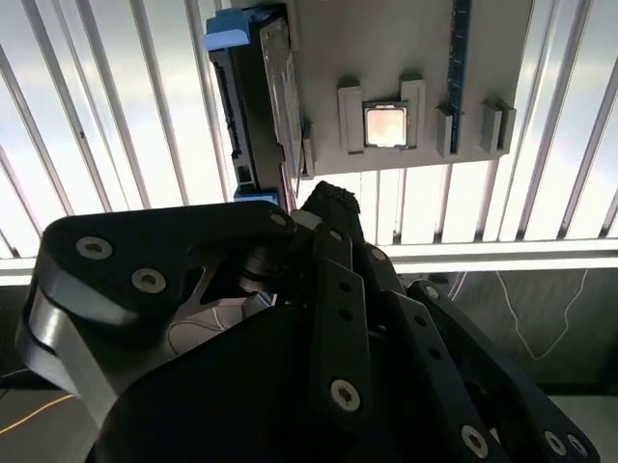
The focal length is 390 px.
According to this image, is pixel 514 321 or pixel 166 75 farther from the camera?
pixel 514 321

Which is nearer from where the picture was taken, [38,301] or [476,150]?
[38,301]

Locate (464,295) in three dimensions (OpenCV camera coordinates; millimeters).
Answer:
(600, 251, 1452)

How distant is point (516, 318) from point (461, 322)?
1.52m

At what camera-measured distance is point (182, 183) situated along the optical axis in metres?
0.36

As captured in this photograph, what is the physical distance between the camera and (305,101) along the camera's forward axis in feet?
0.98

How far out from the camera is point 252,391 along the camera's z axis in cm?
6.6

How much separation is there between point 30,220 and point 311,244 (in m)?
0.39

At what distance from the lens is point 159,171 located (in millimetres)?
348

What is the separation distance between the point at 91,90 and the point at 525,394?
354 millimetres

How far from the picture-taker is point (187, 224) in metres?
0.09

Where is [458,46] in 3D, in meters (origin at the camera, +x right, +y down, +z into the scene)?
(0.105, -0.128, 0.265)

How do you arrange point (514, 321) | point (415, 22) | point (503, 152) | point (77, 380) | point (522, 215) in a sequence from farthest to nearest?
point (514, 321)
point (522, 215)
point (503, 152)
point (415, 22)
point (77, 380)

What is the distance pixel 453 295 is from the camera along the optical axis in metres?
1.45

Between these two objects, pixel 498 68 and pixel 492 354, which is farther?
pixel 498 68

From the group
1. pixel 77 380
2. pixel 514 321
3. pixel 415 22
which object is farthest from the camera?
pixel 514 321

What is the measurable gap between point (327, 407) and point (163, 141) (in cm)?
31.9

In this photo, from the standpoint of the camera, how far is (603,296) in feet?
4.24

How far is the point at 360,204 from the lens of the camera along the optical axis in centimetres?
36.0

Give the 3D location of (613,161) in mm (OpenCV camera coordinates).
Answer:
(267, -59, 330)

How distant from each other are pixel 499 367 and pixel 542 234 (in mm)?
331

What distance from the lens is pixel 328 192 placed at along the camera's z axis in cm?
15.6

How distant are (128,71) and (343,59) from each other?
0.17 meters
